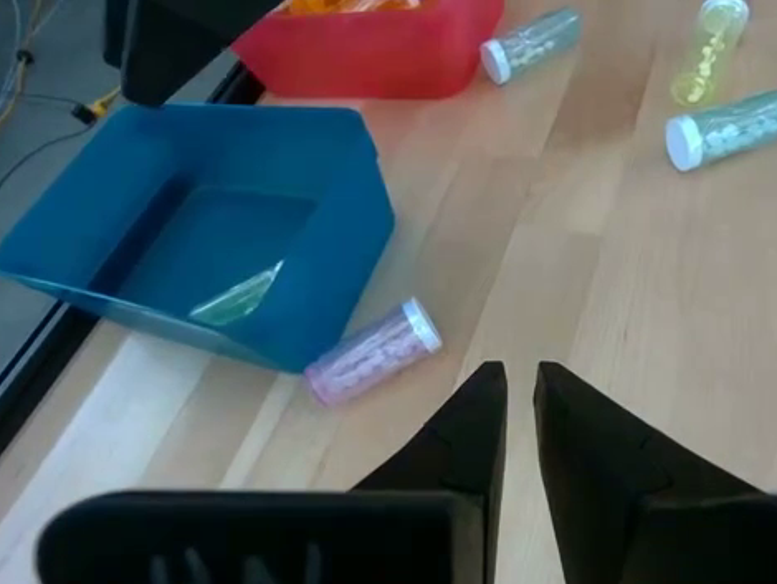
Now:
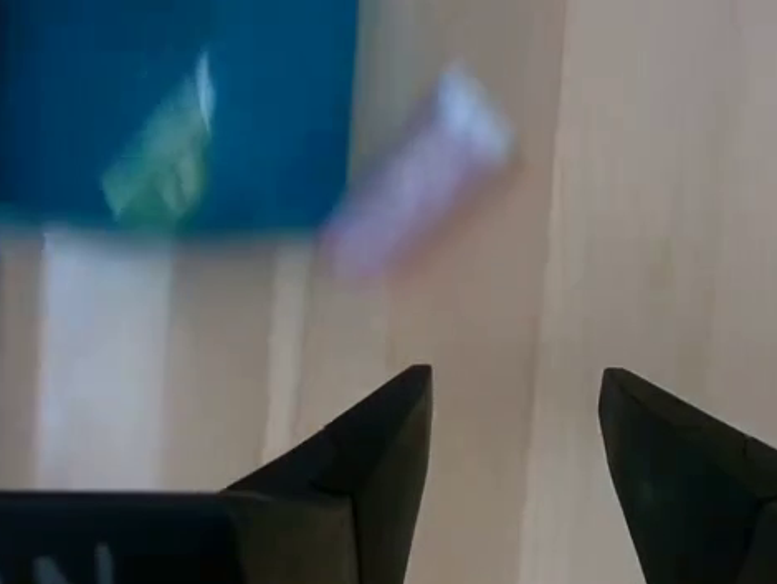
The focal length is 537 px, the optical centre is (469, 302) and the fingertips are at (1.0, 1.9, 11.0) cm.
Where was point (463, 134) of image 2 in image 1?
[414, 328]
